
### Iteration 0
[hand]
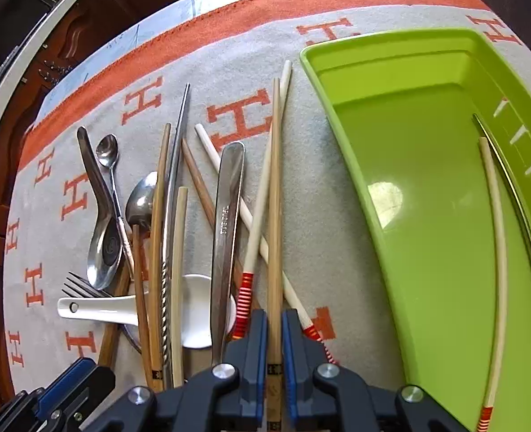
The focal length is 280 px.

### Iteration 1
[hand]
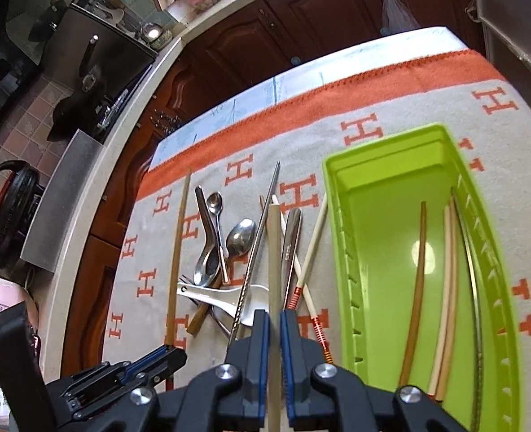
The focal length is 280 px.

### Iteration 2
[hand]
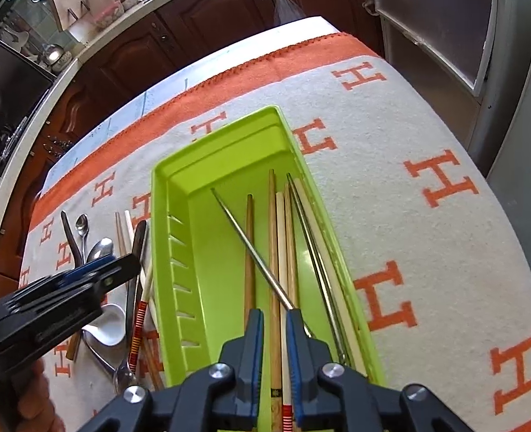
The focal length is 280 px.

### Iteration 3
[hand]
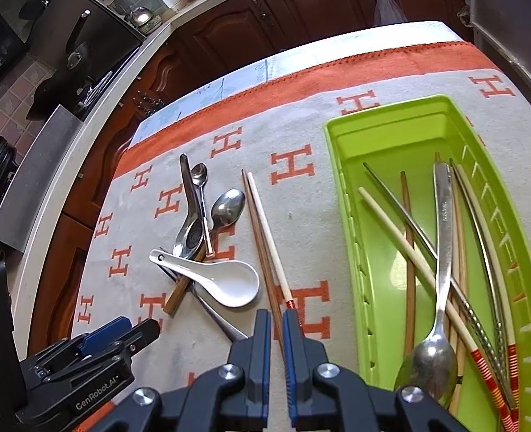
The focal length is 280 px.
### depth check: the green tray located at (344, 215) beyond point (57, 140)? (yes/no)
no

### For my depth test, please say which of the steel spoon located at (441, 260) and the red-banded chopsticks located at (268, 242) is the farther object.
the red-banded chopsticks

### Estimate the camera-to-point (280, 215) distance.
25.4 centimeters

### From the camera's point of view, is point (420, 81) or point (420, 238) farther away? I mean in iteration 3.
point (420, 81)

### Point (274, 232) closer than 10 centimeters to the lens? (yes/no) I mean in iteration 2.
no

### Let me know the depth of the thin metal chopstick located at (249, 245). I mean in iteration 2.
19.8 centimeters

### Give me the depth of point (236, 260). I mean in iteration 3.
25.2 centimeters

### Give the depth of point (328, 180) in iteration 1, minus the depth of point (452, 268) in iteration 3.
7.4 centimeters

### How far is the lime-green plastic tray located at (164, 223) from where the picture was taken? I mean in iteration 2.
20.3 centimeters

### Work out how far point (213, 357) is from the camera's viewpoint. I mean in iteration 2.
17.3 centimeters

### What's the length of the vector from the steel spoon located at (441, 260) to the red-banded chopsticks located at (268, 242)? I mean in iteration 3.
14.3 centimeters

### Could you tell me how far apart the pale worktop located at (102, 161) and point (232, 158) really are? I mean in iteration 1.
36.5 centimeters

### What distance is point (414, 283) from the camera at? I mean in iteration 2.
15.2 centimeters

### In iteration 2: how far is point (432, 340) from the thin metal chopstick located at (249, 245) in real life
14.1 centimeters

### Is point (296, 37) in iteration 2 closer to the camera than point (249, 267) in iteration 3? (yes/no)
no

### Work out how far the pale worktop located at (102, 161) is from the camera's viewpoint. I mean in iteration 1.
55.3 centimeters

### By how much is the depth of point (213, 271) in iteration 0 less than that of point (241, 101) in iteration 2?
15.8 centimeters

